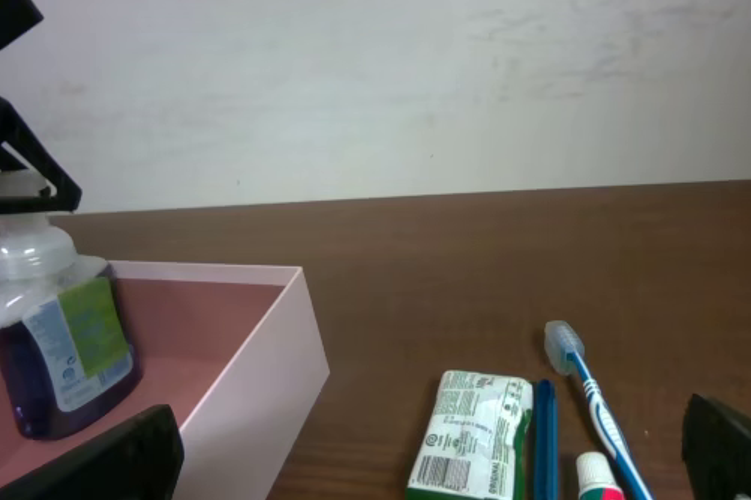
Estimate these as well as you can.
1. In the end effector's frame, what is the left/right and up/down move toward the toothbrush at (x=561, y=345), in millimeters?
right 99 millimeters / down 121 millimeters
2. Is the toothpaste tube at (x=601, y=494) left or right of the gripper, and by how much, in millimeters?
right 89 millimeters
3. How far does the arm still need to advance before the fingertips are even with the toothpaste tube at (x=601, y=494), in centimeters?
9.0 centimeters
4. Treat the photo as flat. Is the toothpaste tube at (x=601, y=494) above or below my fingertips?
below
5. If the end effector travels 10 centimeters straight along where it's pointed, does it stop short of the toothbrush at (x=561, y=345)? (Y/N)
Y
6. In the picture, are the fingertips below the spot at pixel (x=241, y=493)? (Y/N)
N
